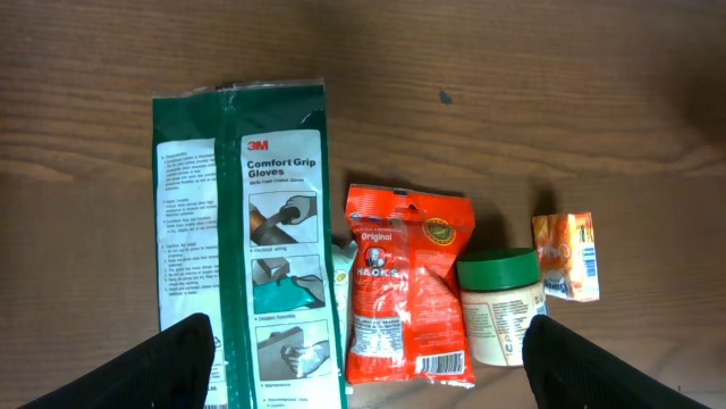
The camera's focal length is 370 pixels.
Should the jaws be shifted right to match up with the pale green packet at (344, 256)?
no

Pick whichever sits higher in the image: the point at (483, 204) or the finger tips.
the point at (483, 204)

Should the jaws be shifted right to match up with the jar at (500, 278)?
yes

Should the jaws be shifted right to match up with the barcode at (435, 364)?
yes

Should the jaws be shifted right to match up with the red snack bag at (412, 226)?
yes

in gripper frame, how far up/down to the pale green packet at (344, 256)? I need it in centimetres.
down: 9.2 cm

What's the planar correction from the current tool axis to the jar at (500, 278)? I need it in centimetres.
right: 10.3 cm, down: 10.2 cm

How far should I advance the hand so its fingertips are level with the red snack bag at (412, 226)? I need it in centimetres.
~19.3 cm

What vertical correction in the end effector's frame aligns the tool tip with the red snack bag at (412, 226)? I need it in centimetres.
down: 7.7 cm

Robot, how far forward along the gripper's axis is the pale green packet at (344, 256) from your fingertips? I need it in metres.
~0.173 m

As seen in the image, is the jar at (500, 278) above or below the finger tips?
above

